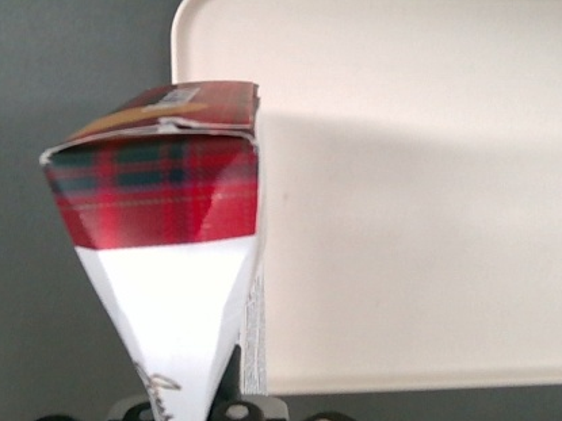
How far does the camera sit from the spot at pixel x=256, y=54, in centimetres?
30.1

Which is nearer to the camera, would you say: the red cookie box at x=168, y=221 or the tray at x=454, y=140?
red cookie box

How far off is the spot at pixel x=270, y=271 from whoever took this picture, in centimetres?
33.6

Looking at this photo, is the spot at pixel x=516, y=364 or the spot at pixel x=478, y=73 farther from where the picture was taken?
spot at pixel x=516, y=364

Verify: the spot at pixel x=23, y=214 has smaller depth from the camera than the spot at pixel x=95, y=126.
Nope.

